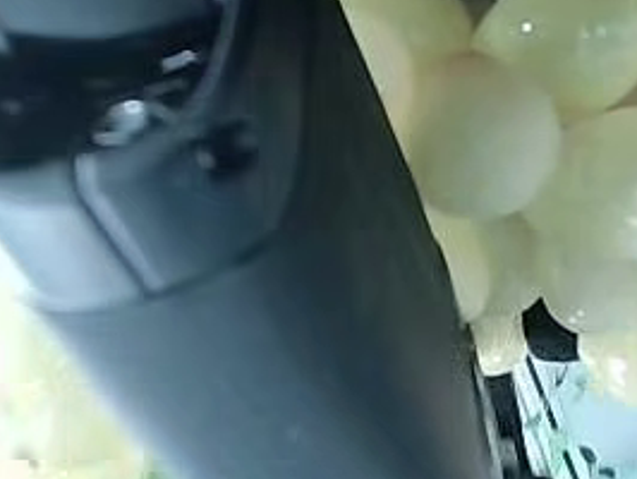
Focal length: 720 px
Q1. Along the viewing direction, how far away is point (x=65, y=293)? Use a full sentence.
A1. From the viewpoint of this photo, point (x=65, y=293) is 67 millimeters away.

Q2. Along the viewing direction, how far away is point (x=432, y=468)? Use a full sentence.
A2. From the viewpoint of this photo, point (x=432, y=468) is 87 millimeters away.

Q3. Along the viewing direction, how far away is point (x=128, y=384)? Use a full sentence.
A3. From the viewpoint of this photo, point (x=128, y=384) is 75 millimeters away.

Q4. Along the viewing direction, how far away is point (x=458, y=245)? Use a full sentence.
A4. From the viewpoint of this photo, point (x=458, y=245) is 100 millimeters away.

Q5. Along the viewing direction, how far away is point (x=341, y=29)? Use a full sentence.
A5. From the viewpoint of this photo, point (x=341, y=29) is 70 millimeters away.

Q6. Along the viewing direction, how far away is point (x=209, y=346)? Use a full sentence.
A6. From the viewpoint of this photo, point (x=209, y=346) is 71 millimeters away.

